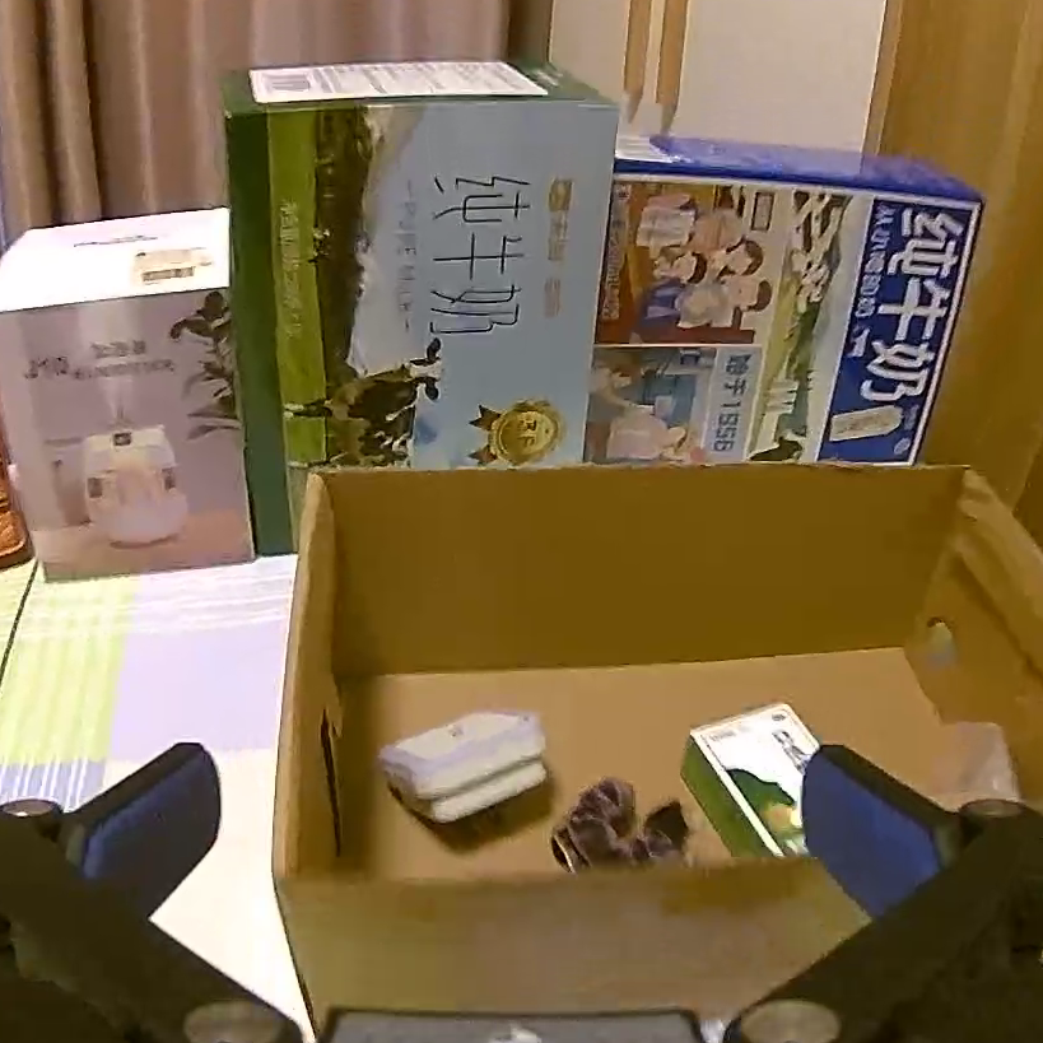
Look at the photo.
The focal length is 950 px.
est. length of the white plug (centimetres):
7.2
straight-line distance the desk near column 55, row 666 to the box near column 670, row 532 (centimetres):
33.7
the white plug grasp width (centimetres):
4.3
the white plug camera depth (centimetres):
39.4
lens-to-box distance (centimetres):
45.4
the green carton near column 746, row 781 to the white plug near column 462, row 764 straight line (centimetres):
12.8
